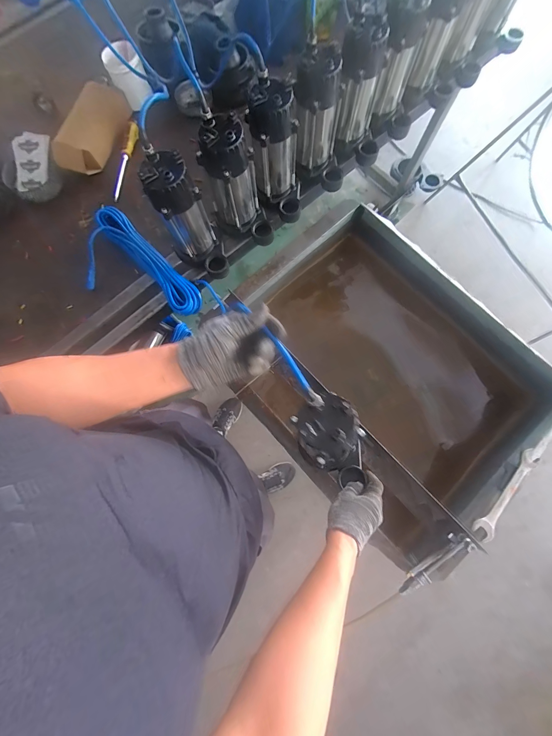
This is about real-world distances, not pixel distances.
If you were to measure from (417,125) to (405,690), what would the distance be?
2.647 metres

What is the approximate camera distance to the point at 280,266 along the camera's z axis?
0.696 meters

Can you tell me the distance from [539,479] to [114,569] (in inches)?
67.30

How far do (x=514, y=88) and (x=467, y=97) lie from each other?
0.216 metres

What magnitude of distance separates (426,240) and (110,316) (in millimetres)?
1750

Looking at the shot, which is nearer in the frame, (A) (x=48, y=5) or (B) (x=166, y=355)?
(B) (x=166, y=355)

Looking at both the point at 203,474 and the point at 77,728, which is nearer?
the point at 77,728

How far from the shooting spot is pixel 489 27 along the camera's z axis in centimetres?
76.6

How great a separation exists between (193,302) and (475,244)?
1655 millimetres

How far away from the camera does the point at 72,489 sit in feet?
0.678

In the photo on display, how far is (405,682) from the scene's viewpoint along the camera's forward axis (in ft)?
4.020

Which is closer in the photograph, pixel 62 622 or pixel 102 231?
pixel 62 622

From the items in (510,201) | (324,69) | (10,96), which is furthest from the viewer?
(510,201)

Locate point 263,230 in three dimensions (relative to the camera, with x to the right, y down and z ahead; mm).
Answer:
(-31, -344, 692)

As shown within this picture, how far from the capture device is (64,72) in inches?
29.68

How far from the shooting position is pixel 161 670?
0.173 metres

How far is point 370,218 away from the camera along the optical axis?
0.746 m

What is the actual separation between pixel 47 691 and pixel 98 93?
1140 millimetres

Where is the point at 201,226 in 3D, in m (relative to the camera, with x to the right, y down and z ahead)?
(-0.178, -0.339, 0.664)

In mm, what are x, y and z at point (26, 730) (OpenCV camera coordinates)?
(-110, 160, 122)

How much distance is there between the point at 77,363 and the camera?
0.352 metres

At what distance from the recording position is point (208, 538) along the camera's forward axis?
0.305 meters

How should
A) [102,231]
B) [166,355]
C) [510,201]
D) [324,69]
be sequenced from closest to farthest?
[166,355] → [324,69] → [102,231] → [510,201]
